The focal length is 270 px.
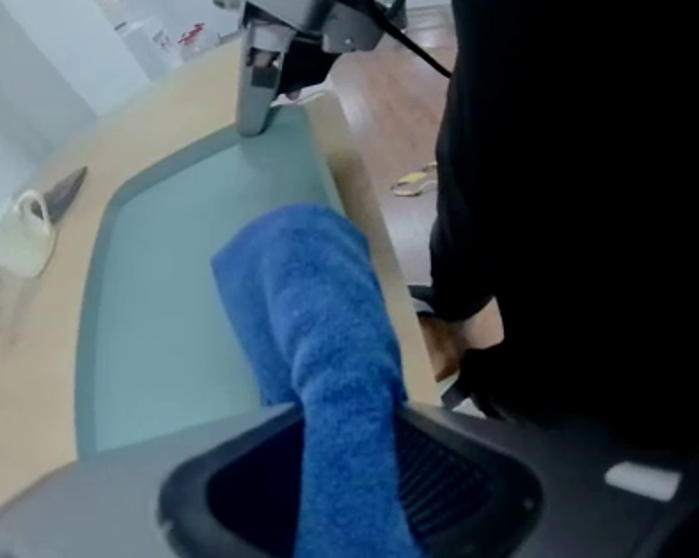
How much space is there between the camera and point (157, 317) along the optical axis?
0.17 meters

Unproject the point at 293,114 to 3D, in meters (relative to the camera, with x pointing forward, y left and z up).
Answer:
(0.212, 0.048, 0.148)

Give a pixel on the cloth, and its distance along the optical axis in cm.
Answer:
[320,346], 10.3 cm

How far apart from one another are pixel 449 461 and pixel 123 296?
0.813ft

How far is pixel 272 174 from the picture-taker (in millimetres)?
200

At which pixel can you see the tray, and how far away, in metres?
[165,286], 0.176 metres

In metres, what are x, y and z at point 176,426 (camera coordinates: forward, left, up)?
(0.133, 0.104, -0.091)

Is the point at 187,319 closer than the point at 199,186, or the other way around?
the point at 187,319

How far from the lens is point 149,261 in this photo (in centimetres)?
18.9

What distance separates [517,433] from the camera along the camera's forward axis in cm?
6.9

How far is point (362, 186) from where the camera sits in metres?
0.18

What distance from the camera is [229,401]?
0.446 feet

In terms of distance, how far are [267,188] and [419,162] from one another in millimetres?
1128

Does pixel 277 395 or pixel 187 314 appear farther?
pixel 187 314

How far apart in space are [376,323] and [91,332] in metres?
0.24

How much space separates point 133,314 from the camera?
171 millimetres

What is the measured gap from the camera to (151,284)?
0.18 m

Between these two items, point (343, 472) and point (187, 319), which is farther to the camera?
point (187, 319)

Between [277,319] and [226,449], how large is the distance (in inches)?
2.25
